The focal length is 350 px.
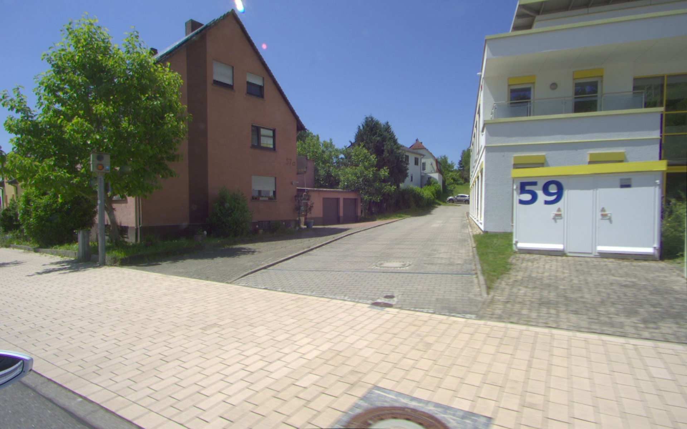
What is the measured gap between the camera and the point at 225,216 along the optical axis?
16447 millimetres

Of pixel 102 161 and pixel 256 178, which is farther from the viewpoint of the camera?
pixel 256 178

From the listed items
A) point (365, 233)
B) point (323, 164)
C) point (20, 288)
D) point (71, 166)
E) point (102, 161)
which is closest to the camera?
point (20, 288)

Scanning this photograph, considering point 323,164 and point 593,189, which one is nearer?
point 593,189

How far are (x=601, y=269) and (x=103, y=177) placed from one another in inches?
513

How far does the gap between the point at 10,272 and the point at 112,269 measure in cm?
302

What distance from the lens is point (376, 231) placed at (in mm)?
17292

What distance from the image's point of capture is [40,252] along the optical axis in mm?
14782

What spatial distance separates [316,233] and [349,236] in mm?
4801

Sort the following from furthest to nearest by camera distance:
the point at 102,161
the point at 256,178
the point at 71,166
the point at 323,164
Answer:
the point at 323,164 > the point at 256,178 > the point at 71,166 > the point at 102,161

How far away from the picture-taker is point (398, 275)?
293 inches

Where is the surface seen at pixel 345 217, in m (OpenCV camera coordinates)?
(0.13, -0.33, 31.10)

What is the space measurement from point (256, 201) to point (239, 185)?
1330 millimetres

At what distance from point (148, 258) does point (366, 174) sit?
2219cm

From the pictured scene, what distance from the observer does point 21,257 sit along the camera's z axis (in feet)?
44.0

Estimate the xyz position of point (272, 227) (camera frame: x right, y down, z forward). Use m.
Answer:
(-4.02, 0.38, 19.61)

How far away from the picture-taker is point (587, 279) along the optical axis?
21.0 feet

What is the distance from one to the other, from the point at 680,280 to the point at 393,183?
30.7m

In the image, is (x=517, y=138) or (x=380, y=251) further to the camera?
(x=517, y=138)

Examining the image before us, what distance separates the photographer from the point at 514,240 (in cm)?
1109

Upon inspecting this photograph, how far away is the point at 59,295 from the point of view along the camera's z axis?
694 cm

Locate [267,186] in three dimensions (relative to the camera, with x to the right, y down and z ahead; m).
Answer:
(-4.39, -1.95, 20.22)

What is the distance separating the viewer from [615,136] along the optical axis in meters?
12.5
